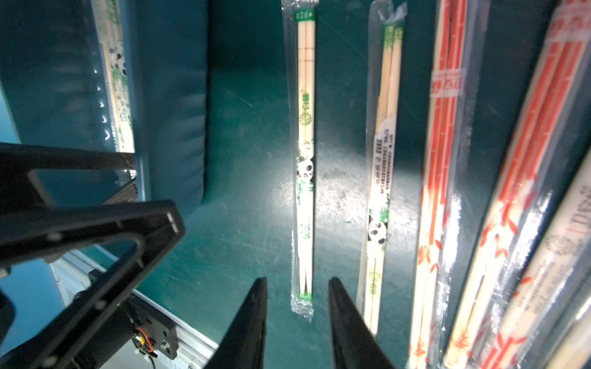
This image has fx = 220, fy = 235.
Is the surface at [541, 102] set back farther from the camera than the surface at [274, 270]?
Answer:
nope
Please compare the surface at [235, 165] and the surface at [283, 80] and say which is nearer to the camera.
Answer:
the surface at [283, 80]
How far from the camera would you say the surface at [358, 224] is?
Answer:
0.153m
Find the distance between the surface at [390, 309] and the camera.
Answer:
0.167m
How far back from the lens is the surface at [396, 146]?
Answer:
0.128m
